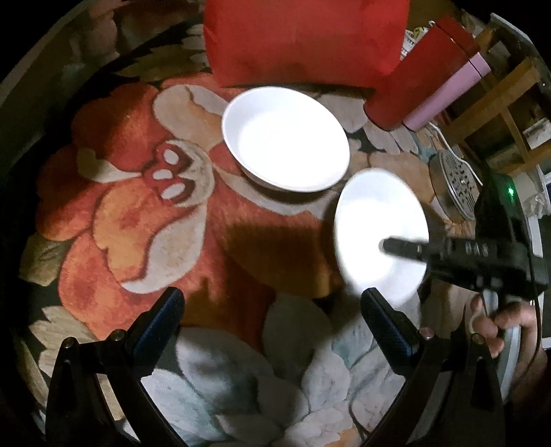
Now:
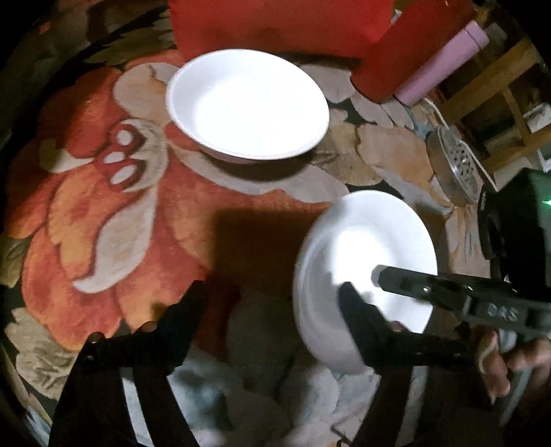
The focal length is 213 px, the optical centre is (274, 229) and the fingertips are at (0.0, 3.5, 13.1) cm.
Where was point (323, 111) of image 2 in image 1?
[345, 150]
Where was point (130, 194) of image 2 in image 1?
[180, 209]
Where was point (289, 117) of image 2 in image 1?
[317, 151]
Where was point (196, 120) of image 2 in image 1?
[240, 149]
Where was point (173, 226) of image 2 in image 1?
[221, 239]
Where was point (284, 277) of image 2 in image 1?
[311, 282]
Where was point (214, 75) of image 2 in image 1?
[255, 111]
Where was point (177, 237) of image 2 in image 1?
[226, 248]
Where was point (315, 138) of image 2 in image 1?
[339, 172]
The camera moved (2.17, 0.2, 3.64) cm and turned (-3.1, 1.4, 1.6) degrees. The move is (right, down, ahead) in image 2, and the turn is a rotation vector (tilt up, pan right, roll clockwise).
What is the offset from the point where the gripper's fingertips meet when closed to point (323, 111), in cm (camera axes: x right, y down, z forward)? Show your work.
Same point in image 1: (345, 150)
Lens distortion: too large to triangulate
Depth by eye ≈ 13.1 cm
Right of the camera ≈ 3.5 cm
Down from the camera ≈ -8.4 cm
From the fingertips = (right, down, depth) - fingertips = (3.5, -8.4, 13.1) - (0.0, 3.5, 13.1) = (3.5, -11.9, 0.0) cm
Is that point where the fingertips would close? no
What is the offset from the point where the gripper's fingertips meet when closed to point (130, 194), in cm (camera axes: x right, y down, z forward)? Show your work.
Same point in image 1: (180, 209)
Lens distortion: too large to triangulate
Depth by eye ≈ 12.7 cm
Right of the camera ≈ -10.5 cm
Down from the camera ≈ -2.5 cm
From the fingertips = (right, down, depth) - fingertips = (-10.5, -2.5, 12.7) - (0.0, 3.5, 13.1) = (-10.5, -6.0, -0.4) cm
Is that point where the fingertips would close? no
